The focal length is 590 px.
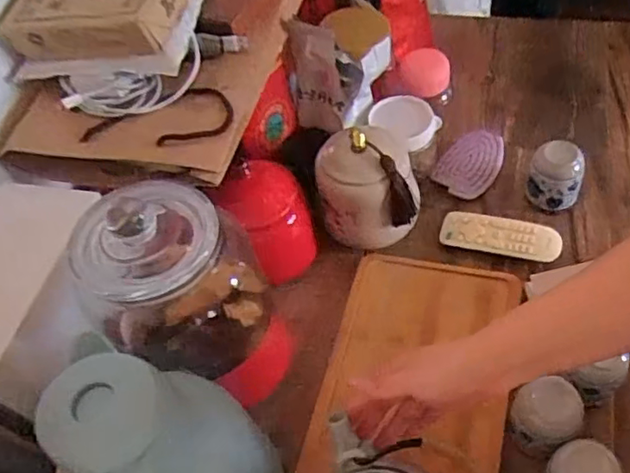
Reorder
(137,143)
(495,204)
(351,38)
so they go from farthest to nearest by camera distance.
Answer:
(351,38) → (495,204) → (137,143)

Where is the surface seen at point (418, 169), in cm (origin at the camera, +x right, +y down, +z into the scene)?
(14.1, -8.8, 78.9)

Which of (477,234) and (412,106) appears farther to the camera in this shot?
(412,106)

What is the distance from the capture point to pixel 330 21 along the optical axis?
800 mm

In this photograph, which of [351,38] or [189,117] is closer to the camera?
[189,117]

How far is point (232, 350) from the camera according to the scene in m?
0.57

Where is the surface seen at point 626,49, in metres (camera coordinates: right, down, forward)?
(0.491, -0.294, 0.891)

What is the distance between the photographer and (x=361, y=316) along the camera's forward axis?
666mm

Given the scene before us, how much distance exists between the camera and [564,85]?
2.836 ft

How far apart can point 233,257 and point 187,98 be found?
165mm

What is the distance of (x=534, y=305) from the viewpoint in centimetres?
41.7

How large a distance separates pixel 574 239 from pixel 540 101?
25.3 cm

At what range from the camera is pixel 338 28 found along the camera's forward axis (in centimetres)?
81.9

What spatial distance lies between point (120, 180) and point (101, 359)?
235mm

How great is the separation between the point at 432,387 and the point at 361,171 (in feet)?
0.91

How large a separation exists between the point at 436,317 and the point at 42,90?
0.45 meters

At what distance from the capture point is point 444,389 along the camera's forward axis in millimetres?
433

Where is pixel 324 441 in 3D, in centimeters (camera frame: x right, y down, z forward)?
(1.1, 20.7, 57.9)

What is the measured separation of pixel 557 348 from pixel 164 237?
320mm

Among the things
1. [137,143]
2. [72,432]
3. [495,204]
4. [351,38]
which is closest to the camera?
[72,432]

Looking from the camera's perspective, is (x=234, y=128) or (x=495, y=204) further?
(x=495, y=204)

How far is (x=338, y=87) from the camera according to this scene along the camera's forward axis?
76.7 centimetres

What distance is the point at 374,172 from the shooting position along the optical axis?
0.64m
